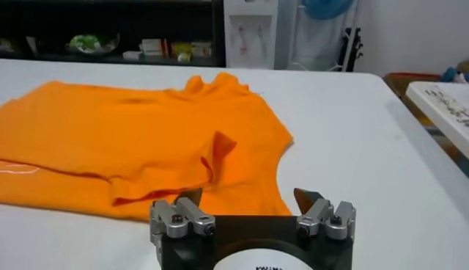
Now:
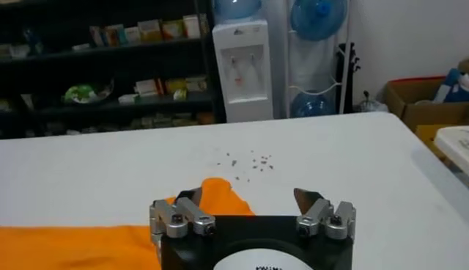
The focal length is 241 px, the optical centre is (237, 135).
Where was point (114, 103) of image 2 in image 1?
[118, 57]
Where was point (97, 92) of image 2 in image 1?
[103, 44]
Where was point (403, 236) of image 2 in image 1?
[360, 151]
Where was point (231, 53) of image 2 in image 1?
[239, 21]
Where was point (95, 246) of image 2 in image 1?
[103, 135]
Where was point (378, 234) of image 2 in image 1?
[340, 148]
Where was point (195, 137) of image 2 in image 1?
[197, 75]
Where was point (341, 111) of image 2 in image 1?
hidden
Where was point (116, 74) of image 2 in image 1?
[123, 29]
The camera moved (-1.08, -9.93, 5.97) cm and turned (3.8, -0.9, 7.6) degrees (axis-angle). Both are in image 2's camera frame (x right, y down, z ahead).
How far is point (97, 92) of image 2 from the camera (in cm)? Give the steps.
Match in image 1: (103, 44)
Lens distortion: small
Without the rotation = (103, 44) rotated by (-3.8, 0.9, -7.6) degrees = (101, 80)
Shift in y = 80 - 92 = -12 px
Pixels from centre = 80 - 135 = -55 px
Depth = (focal length * move down - pixels from centre * move ahead) / shift = (241 * (-9.93) - (-55) * 5.97) / (-12) = (-2393.13 - (-328.35)) / (-12) = -2064.78 / (-12) = 172.1 cm
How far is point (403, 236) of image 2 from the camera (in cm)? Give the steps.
Match in image 1: (360, 151)
Lens distortion: small
Without the rotation = (360, 151) rotated by (-3.8, 0.9, -7.6) degrees = (367, 150)
Shift in y = 150 - 236 = -86 px
Pixels from centre = 150 - 135 = 15 px
Depth = (focal length * move down - pixels from centre * move ahead) / shift = (241 * (-9.93) - 15 * 5.97) / (-86) = (-2393.13 - 89.55) / (-86) = -2482.68 / (-86) = 28.9 cm
